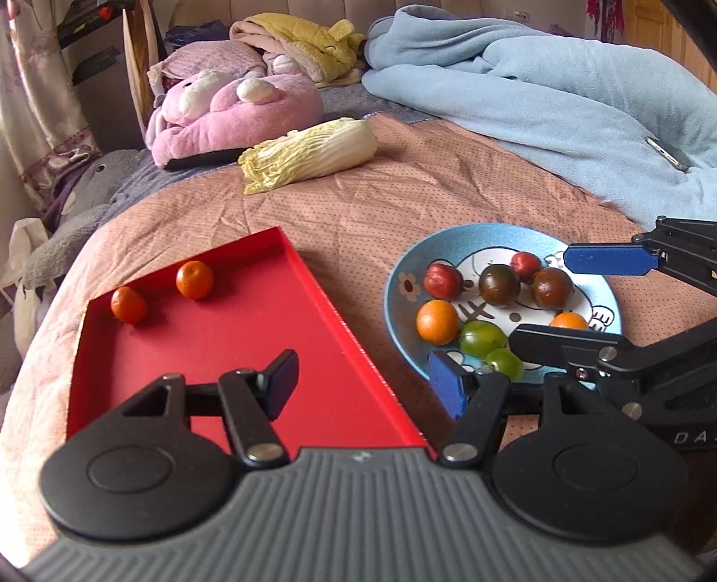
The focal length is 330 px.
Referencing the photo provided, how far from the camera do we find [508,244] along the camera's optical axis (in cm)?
31.4

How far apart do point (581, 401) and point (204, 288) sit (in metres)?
0.312

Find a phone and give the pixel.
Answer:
(667,153)

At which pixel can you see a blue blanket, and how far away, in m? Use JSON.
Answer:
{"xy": [559, 112], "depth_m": 0.381}

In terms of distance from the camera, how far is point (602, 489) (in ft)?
0.126

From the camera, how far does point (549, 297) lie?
24.5 cm

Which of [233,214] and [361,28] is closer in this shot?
[233,214]

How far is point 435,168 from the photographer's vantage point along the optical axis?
0.458 meters

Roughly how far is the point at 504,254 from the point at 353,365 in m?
0.187

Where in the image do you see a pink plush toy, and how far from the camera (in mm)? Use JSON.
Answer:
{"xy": [233, 112], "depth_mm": 503}

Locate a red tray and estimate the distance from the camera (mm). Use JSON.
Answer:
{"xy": [233, 340], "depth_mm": 266}

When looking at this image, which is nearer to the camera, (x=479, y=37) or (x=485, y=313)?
(x=485, y=313)

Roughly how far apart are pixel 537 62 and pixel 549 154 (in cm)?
19.2

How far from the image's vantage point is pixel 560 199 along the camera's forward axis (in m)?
0.407

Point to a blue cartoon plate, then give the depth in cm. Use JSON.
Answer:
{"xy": [403, 286], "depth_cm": 28.3}

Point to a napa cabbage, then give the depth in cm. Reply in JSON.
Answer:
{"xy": [309, 154], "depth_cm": 44.8}

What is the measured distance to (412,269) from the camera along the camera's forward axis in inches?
11.66

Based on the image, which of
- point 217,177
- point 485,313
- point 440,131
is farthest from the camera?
point 440,131

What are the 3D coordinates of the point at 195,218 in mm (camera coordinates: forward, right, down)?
(427, -239, -81)

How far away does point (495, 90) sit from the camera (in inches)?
17.58

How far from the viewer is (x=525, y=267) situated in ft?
0.897

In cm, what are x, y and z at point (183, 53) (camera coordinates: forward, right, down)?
(91.8, -68.2, -84.2)

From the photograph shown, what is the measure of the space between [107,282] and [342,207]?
31.7cm
